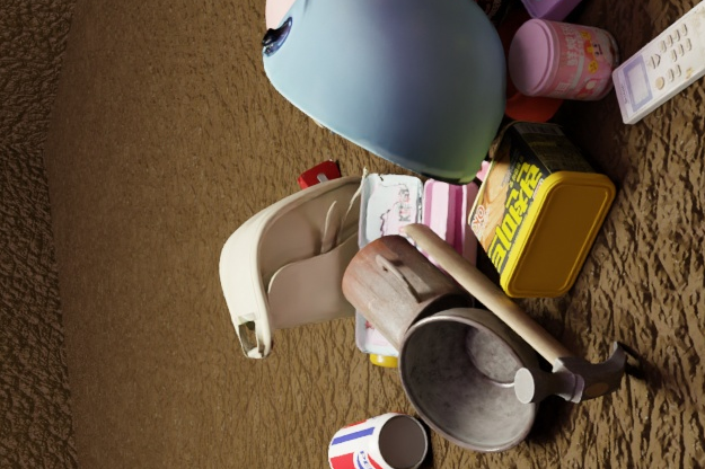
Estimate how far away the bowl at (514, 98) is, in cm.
99.9
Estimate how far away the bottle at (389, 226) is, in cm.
117.9
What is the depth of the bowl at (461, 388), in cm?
97.7
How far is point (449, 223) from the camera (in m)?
1.09
